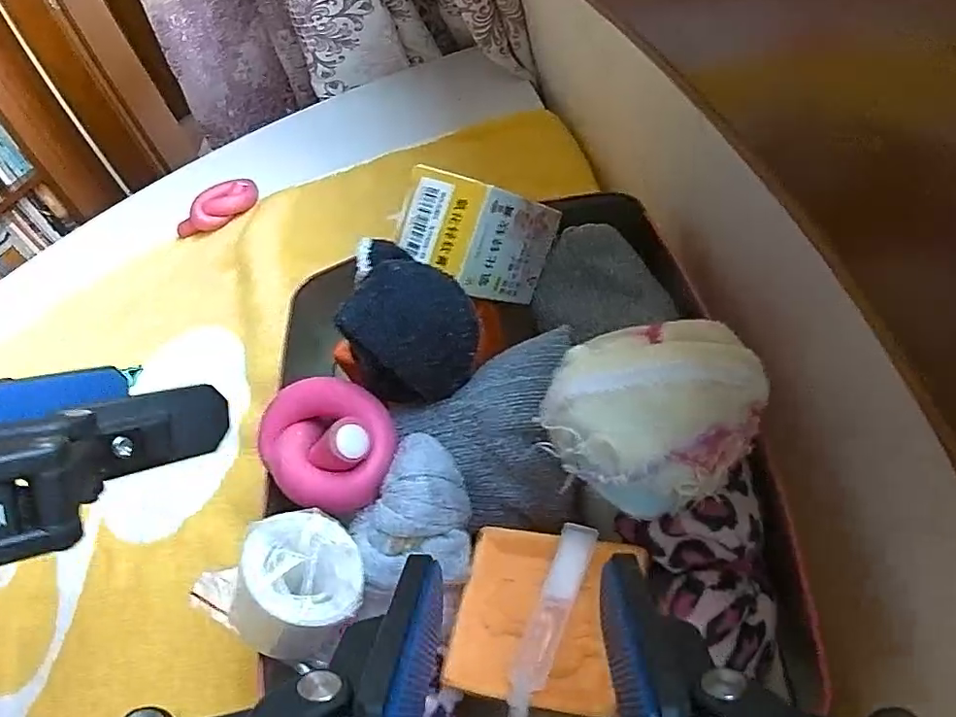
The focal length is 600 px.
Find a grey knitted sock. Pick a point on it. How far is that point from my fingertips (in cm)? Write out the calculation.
Where the fingertips would meet: at (533, 567), depth ≈ 12.9 cm
Grey knitted sock: at (597, 288), depth ≈ 23.7 cm
Ahead = object depth − fingertip depth = 23.7 − 12.9 = 10.8 cm
Right of the fingertips ≈ 2.7 cm
Down from the fingertips ≈ -8.3 cm
Total distance = √(ahead² + right² + down²) = √(10.8² + 2.7² + (-8.3)²) = 13.9 cm
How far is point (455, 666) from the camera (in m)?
0.17
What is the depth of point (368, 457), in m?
0.18
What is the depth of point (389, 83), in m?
0.47
